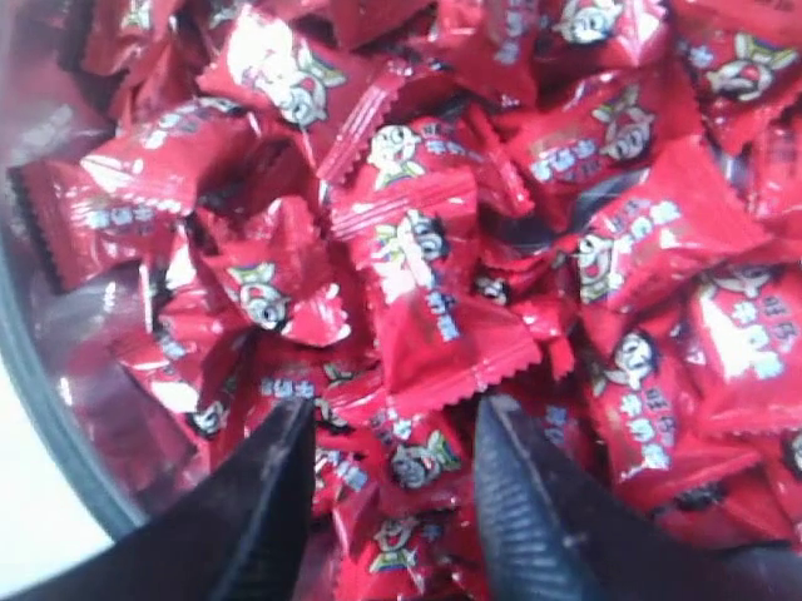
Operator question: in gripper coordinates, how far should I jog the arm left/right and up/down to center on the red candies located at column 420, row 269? Right 0.005 metres, up 0.032 metres
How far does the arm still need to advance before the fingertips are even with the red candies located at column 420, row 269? Approx. 0.008 metres
